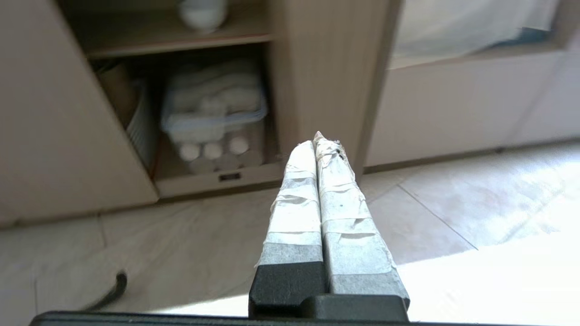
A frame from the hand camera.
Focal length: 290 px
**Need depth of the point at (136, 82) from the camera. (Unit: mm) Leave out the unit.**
1025

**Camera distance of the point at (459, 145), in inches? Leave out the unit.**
41.1

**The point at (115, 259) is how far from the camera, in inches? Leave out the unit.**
33.9

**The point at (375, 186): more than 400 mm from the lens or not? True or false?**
True.

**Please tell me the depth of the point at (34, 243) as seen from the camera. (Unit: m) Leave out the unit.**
0.897

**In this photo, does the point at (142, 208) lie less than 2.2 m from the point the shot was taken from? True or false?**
True.

